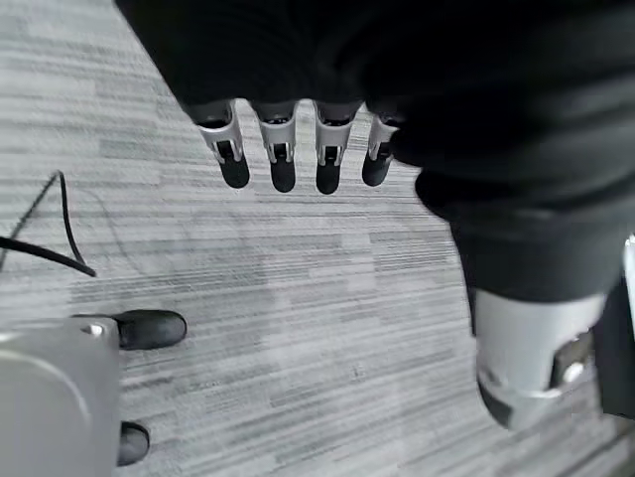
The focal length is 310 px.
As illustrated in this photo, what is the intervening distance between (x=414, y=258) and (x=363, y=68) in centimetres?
82.7

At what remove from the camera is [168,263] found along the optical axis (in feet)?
1.92

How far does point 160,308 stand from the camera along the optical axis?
22.54 inches

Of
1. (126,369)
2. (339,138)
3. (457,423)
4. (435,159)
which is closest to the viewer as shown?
(435,159)

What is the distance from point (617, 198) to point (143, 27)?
0.289 ft

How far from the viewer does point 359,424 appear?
729 millimetres

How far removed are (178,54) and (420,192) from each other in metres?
0.06

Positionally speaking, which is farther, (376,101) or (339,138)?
(339,138)

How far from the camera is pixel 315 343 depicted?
27.31 inches

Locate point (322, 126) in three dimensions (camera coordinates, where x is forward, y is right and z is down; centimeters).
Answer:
(12.6, -0.1, -5.3)

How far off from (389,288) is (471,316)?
0.71 metres

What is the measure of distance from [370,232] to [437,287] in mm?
267

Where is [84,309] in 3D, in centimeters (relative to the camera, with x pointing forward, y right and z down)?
(52.6, -40.5, 8.9)

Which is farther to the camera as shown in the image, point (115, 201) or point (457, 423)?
point (457, 423)

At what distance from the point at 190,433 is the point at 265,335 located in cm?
21.6

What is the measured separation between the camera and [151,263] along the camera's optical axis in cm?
57.3

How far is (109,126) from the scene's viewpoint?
1.853ft

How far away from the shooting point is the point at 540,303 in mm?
67

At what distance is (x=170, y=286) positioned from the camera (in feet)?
1.91

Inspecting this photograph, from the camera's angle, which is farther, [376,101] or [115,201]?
[115,201]

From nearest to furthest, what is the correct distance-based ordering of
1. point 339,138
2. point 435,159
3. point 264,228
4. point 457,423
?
point 435,159, point 339,138, point 264,228, point 457,423

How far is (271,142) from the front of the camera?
0.16m

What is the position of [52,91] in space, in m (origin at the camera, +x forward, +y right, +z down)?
(0.535, -0.473, -0.286)
